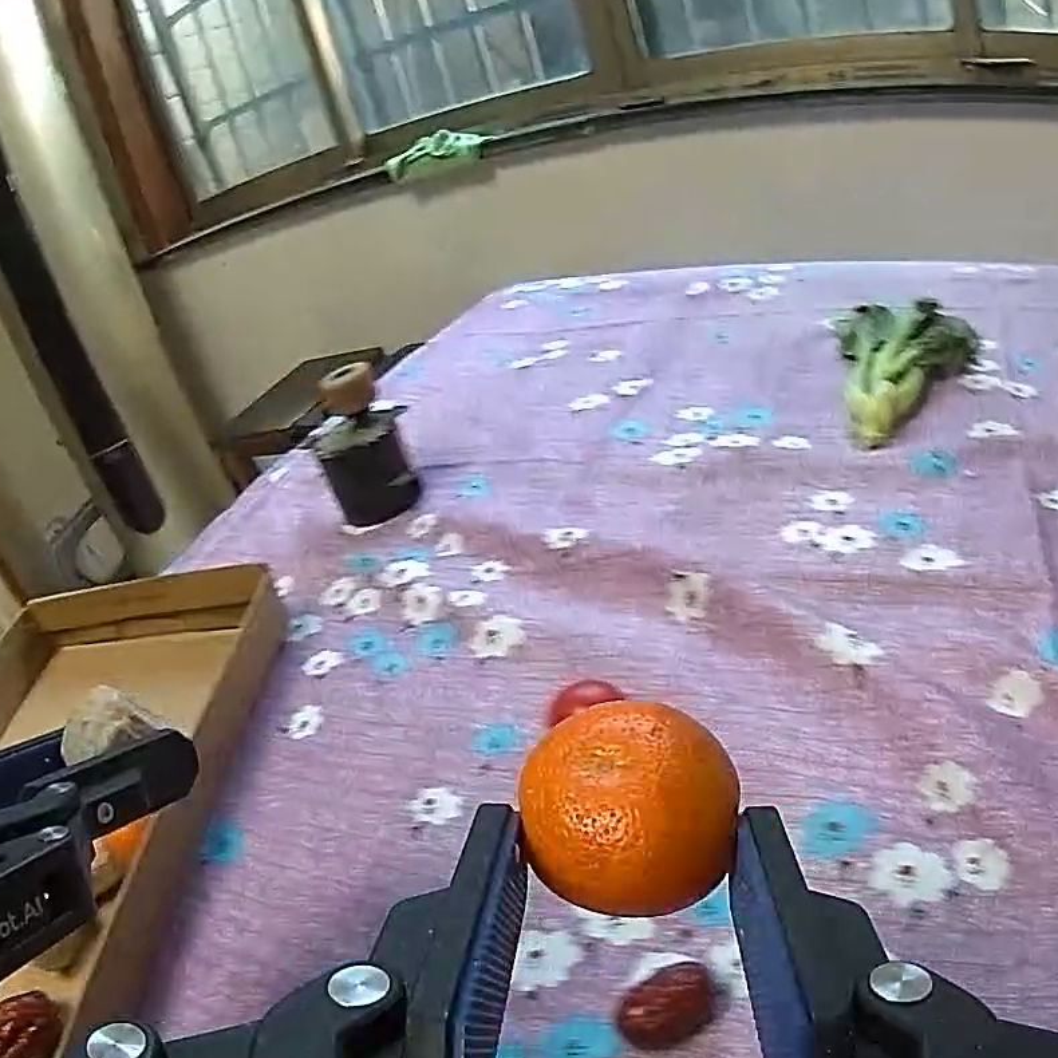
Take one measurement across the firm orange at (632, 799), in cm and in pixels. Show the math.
Actual size ≈ 3.1 cm
Opposite edges: (593, 912), (666, 706)
Size in the image = √((666 - 593)² + (912 - 706)²) = 219 px
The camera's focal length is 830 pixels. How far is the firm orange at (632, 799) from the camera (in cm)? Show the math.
Distance from the camera = focal length × actual size / size in the image = 830 × 3.1 / 219 = 11.7 cm
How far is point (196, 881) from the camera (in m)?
0.30
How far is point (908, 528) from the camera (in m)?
0.38
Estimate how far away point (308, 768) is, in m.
0.34
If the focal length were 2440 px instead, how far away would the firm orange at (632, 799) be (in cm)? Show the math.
Distance from the camera = focal length × actual size / size in the image = 2440 × 3.1 / 219 = 34.5 cm
